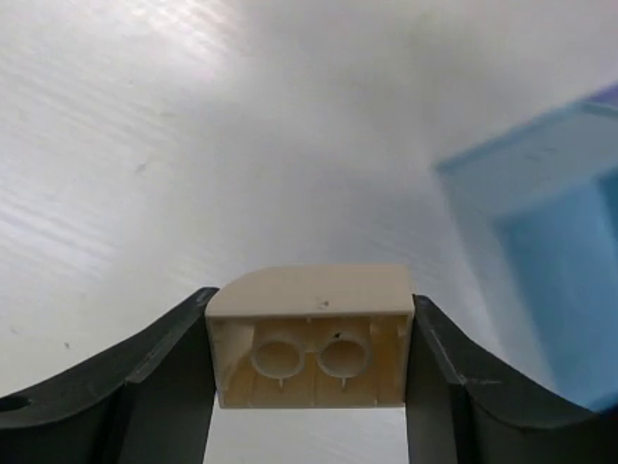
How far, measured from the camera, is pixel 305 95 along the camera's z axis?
0.25 m

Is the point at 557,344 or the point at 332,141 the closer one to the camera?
the point at 332,141

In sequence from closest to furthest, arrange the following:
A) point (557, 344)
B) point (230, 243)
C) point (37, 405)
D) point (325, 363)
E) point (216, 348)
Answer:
point (37, 405) → point (216, 348) → point (325, 363) → point (230, 243) → point (557, 344)

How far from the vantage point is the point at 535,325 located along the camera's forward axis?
28.8 centimetres

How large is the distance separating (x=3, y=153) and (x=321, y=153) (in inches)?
5.44

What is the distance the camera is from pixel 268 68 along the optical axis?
24.1 centimetres

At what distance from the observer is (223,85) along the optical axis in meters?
0.24

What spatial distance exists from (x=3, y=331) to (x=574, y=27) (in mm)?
301

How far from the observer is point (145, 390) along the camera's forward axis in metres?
0.09

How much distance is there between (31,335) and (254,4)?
0.19m

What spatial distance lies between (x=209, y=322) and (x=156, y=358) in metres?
0.02

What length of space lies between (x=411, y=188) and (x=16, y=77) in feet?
0.58

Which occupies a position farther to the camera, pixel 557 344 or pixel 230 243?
pixel 557 344

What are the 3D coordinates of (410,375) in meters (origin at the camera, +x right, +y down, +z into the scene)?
(0.016, 0.023, 0.088)

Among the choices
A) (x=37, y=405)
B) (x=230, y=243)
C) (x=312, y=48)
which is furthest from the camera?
(x=230, y=243)

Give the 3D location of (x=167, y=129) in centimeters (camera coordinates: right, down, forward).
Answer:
(-6.1, -4.5, 24.6)

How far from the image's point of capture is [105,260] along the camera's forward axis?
0.26m

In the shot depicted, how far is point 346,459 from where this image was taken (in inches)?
12.20

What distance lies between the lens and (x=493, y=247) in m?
0.27

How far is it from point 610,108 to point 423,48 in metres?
0.10

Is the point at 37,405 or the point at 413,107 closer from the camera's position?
the point at 37,405

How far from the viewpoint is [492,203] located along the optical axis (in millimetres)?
266

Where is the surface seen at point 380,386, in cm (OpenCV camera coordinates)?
(1.1, 2.4, 8.4)
